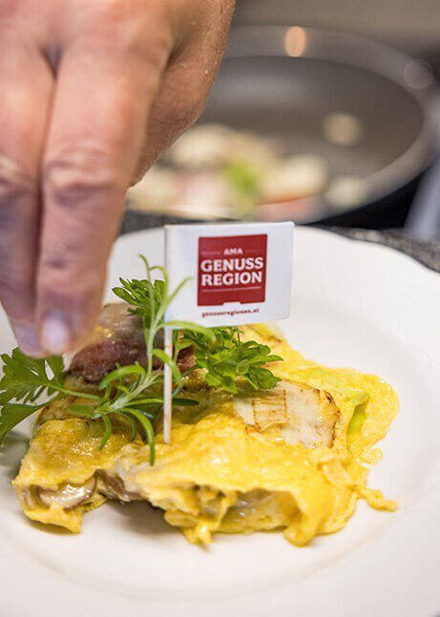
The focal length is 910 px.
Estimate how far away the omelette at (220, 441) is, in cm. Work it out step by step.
Edges: (19, 468), (396, 504)
Physical size ≈ 10.9 cm
Size in the image = √((396 - 19)² + (504 - 468)²) = 379 px
Distance from the camera = focal length × physical size / size in the image = 910 × 10.9 / 379 = 26.2 cm
